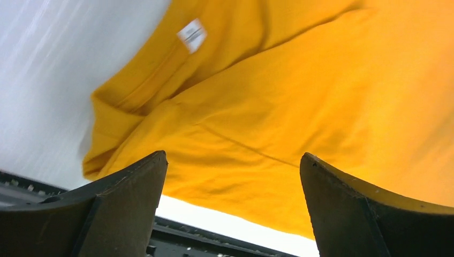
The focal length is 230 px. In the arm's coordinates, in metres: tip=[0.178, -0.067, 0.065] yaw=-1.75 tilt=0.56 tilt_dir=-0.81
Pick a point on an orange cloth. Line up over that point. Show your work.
Orange cloth: at (278, 96)
Going straight down, the gripper lands at: (209, 127)
Offset right in the picture ≈ 0.065 m
Offset up in the picture ≈ 0.020 m
Picture right, in the arm's axes = (cos(yaw), sin(yaw)) = (cos(-1.75), sin(-1.75)) = (-0.178, -0.984)
Picture up, in the arm's axes = (-sin(yaw), cos(yaw)) = (0.984, -0.178)
Move = offset right * picture right + offset up * picture up = 0.065 * (-0.178, -0.984) + 0.020 * (0.984, -0.178) = (0.008, -0.068) m
Target = tip + move = (0.178, -0.067) + (0.008, -0.068) = (0.186, -0.135) m
Distance to move = sqrt(0.008^2 + (-0.068)^2) = 0.068 m
Lined up to begin with (within 0.02 m)? 0.068 >= 0.02, so no
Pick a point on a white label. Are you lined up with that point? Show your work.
White label: at (191, 35)
Going straight down, the gripper lands at: (209, 127)
Offset right in the picture ≈ -0.011 m
Offset up in the picture ≈ 0.071 m
Picture right, in the arm's axes = (cos(yaw), sin(yaw)) = (cos(-1.75), sin(-1.75)) = (-0.178, -0.984)
Picture up, in the arm's axes = (-sin(yaw), cos(yaw)) = (0.984, -0.178)
Move = offset right * picture right + offset up * picture up = -0.011 * (-0.178, -0.984) + 0.071 * (0.984, -0.178) = (0.072, -0.002) m
Target = tip + move = (0.178, -0.067) + (0.072, -0.002) = (0.250, -0.069) m
Distance to move = sqrt(0.072^2 + (-0.002)^2) = 0.072 m
Lined up (within 0.02 m)? 0.072 >= 0.02, so no
